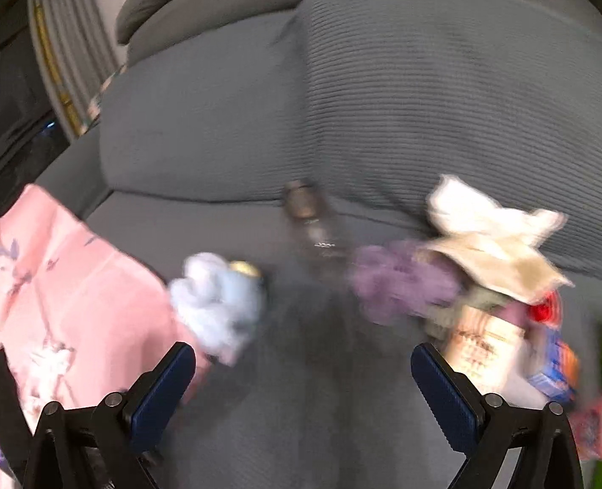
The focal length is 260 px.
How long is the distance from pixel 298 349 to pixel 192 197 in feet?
1.07

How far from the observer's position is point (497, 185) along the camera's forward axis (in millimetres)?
211

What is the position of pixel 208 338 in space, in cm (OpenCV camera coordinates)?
(-8.4, 8.4, 21.4)

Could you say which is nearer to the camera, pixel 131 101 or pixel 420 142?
pixel 420 142

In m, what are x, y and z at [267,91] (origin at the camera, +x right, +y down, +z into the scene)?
(-0.044, -0.207, 0.307)

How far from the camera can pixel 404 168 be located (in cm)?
27.4

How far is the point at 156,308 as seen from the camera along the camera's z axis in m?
0.29

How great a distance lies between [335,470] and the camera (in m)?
0.15

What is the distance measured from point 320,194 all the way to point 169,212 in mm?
300

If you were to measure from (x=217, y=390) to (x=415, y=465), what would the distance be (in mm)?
203

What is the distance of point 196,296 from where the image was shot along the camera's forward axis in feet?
0.74

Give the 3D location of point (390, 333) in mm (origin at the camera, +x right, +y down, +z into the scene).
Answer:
(86, 85, 231)

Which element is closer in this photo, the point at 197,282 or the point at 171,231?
the point at 197,282

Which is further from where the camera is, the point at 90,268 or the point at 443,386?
the point at 90,268

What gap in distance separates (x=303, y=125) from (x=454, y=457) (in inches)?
15.75

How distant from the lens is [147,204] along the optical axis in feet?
1.69

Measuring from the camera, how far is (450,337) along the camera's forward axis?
0.590 feet

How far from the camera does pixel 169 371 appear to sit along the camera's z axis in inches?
3.05

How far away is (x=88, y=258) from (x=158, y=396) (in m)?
0.54

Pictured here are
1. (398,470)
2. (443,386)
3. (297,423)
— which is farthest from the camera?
(297,423)

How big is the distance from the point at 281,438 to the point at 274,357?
0.08 m

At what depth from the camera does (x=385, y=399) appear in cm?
18.7

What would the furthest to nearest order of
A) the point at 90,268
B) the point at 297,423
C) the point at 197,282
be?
the point at 90,268 > the point at 197,282 > the point at 297,423
